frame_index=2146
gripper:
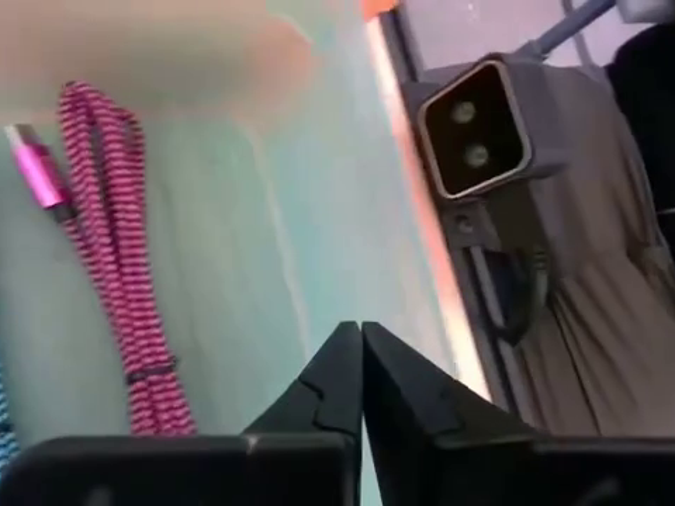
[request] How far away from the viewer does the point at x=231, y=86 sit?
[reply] Approximately 6.7 inches.
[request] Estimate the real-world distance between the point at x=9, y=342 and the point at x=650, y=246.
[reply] Approximately 24.5 inches.
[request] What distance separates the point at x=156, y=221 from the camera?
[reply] Approximately 5.8 inches.
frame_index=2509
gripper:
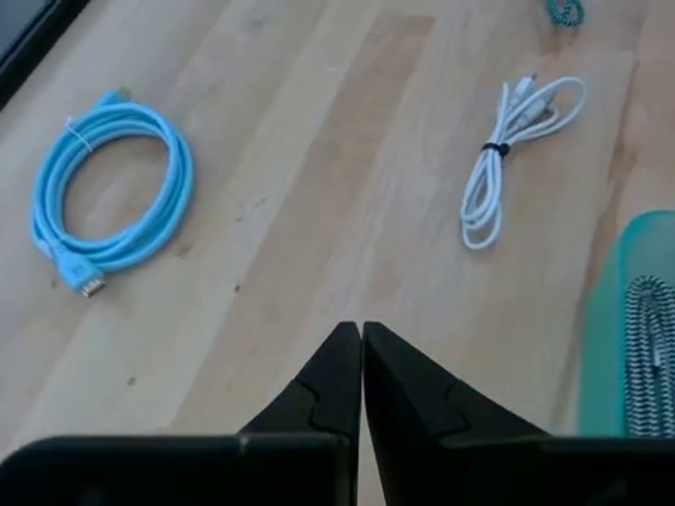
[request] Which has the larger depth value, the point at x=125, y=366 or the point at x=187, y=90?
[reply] The point at x=187, y=90.
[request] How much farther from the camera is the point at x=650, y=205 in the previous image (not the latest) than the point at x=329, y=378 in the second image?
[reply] 19.0 inches.
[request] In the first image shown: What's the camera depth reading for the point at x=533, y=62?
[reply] Approximately 6.7 inches.
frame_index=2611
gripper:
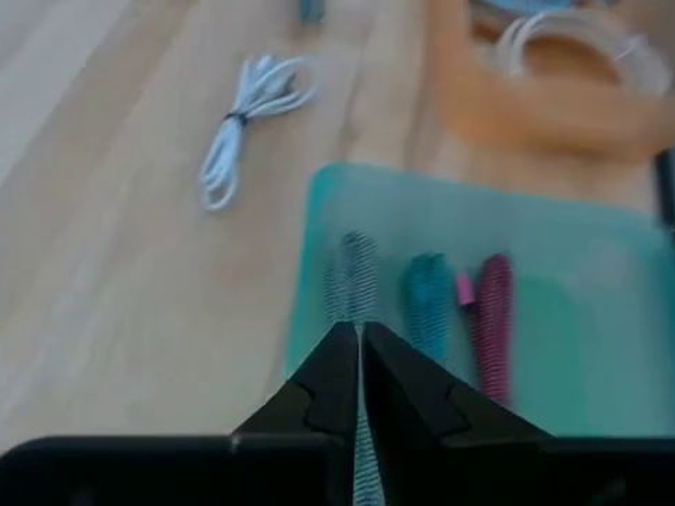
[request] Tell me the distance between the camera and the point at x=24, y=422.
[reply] Approximately 8.4 inches.
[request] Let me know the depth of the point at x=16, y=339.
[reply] Approximately 9.0 inches.
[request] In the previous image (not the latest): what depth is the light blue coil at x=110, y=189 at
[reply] Approximately 13.4 inches.
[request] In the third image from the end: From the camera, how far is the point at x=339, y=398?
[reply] Approximately 2.7 inches.
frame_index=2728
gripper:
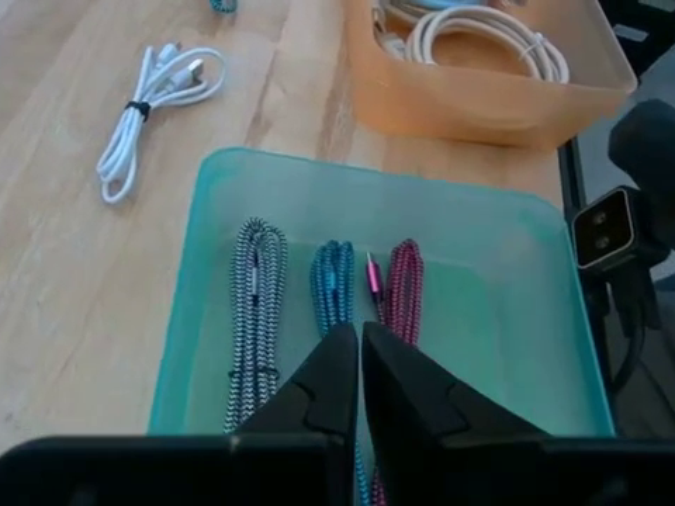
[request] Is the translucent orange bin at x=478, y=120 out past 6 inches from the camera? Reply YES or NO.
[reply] YES.
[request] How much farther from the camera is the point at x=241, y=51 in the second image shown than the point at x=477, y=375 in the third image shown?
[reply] 4.9 inches.
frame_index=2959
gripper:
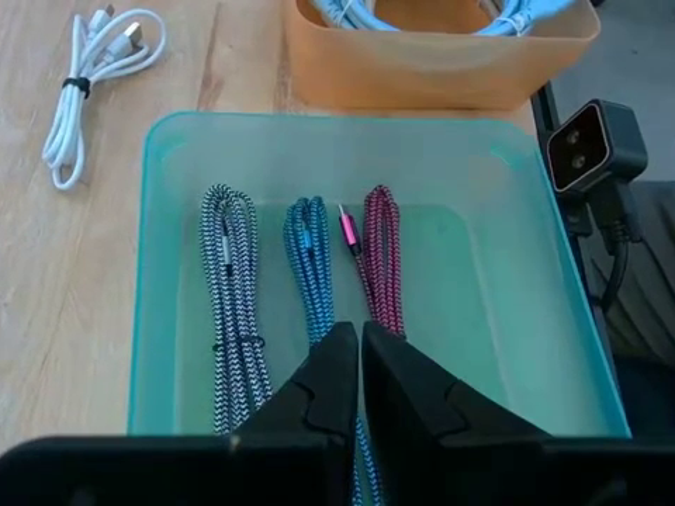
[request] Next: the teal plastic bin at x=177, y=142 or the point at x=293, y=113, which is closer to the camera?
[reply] The teal plastic bin at x=177, y=142.
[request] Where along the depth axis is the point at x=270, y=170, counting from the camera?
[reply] Approximately 10.2 inches.
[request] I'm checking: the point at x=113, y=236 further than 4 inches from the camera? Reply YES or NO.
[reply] YES.
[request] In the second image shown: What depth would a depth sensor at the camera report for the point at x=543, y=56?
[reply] Approximately 13.0 inches.
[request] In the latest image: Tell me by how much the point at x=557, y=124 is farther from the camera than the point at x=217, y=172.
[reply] Approximately 3.9 inches.
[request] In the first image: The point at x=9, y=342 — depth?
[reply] Approximately 4.7 inches.
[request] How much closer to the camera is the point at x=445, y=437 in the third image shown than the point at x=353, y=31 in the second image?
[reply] 12.3 inches.
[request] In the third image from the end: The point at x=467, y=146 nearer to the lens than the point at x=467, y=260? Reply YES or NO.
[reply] NO.
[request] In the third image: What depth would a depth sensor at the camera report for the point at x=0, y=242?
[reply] Approximately 9.8 inches.
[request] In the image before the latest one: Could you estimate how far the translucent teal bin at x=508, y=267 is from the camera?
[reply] Approximately 11.6 inches.
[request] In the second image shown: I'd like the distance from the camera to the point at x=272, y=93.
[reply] Approximately 14.0 inches.
